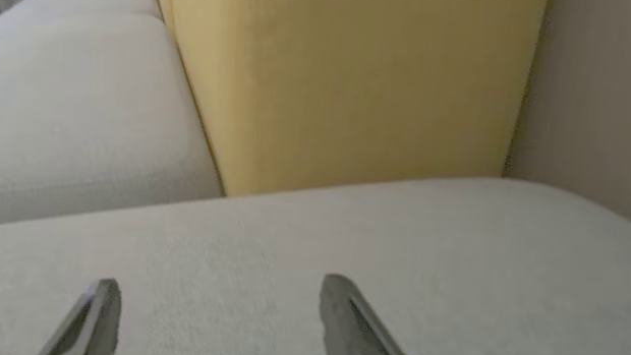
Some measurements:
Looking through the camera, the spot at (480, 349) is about 259mm away.
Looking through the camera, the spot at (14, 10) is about 1671mm away.
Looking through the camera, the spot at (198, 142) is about 644mm away.
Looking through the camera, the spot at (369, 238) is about 351mm away.
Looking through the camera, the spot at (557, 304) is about 299mm away.
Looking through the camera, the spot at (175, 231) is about 352mm away.
